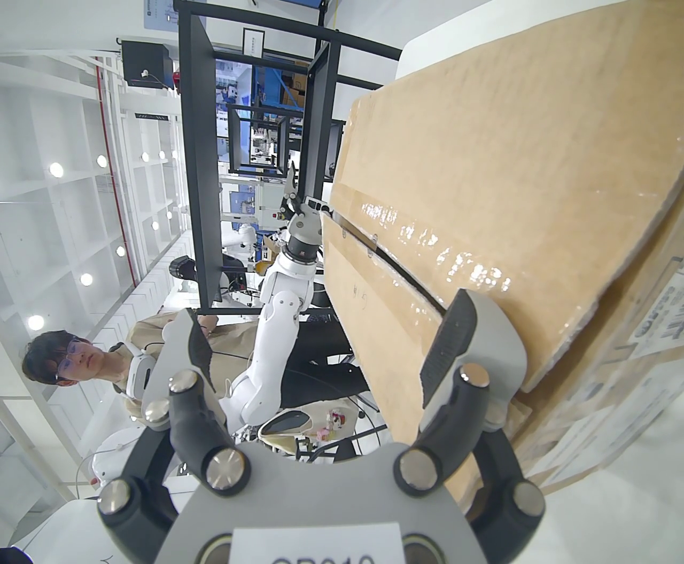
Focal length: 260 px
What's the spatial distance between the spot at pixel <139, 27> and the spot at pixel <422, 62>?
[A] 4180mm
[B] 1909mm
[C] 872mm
[A]
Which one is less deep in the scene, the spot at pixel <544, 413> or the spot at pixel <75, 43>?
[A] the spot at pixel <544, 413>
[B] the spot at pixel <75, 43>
[A]
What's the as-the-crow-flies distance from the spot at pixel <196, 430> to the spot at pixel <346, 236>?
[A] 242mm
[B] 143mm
[A]
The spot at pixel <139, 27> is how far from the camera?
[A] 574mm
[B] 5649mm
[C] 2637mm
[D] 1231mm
[C]
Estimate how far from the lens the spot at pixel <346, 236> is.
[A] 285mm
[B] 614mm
[A]
